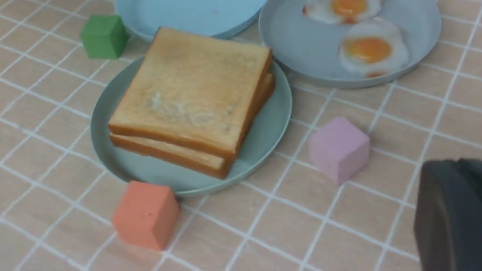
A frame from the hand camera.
Toward the pink cube seen at (337, 142), the grey-blue plate seen at (304, 40) must move in the image in this vertical direction: down.
The way the pink cube seen at (337, 142) must go, vertically in the frame, to land at the salmon block seen at (146, 212) is down.
Which way the green cube seen at (102, 36) moves to reach the grey-blue plate seen at (304, 40), left or right in the image: right.
Left/right direction to push the pink cube seen at (337, 142) to the salmon block seen at (146, 212): left.
Looking at the image, the salmon block seen at (146, 212) is positioned relative to the green cube seen at (102, 36) in this vertical direction: down.
